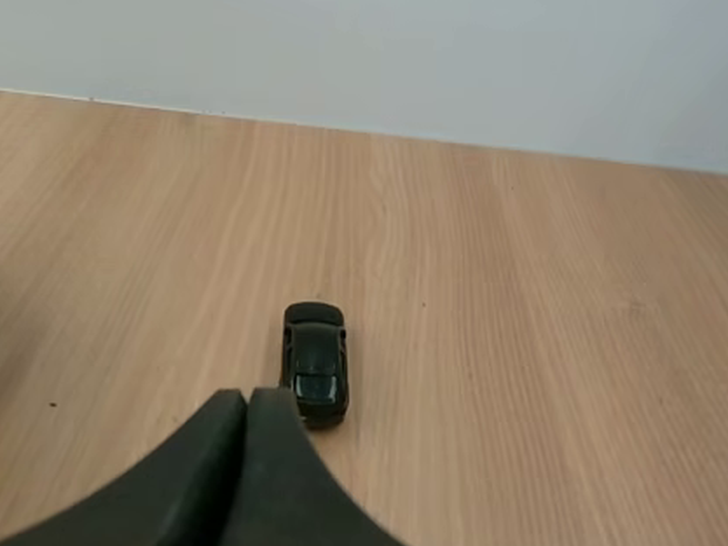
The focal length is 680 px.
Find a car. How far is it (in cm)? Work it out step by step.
Position in the image: (315, 335)
Edge pixels: (283, 364), (346, 364)
Size in the image = 346 - 283 = 63 px
Physical size ≈ 2.5 cm
Depth = focal length · physical size / size in the image = 680 · 2.5 / 63 = 27.0 cm
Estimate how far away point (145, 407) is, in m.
0.27
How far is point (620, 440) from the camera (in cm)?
27.9
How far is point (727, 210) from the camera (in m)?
0.45
